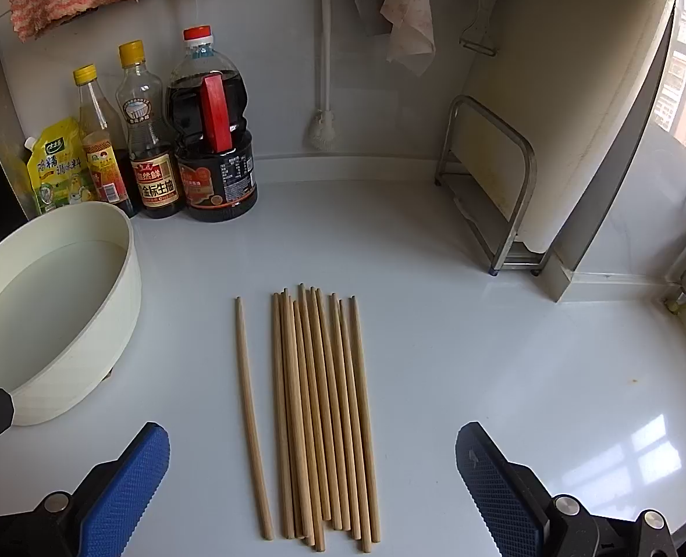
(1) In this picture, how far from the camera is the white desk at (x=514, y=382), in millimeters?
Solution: 314
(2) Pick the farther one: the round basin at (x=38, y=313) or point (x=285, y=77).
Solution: point (x=285, y=77)
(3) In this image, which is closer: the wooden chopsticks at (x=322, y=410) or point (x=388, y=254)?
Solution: wooden chopsticks at (x=322, y=410)
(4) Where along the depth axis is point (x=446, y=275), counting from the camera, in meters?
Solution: 0.41
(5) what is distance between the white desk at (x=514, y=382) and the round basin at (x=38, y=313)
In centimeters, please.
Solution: 53
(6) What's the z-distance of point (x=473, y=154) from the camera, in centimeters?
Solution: 44
